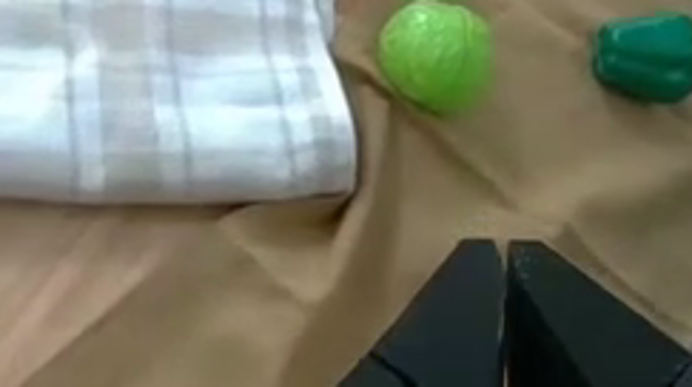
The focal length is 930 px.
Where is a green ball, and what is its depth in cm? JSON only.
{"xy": [437, 35], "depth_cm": 39.4}
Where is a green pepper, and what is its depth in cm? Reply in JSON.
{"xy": [645, 46], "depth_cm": 46.0}
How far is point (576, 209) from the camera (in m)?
0.430
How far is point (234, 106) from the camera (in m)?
0.352
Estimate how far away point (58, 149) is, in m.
0.317
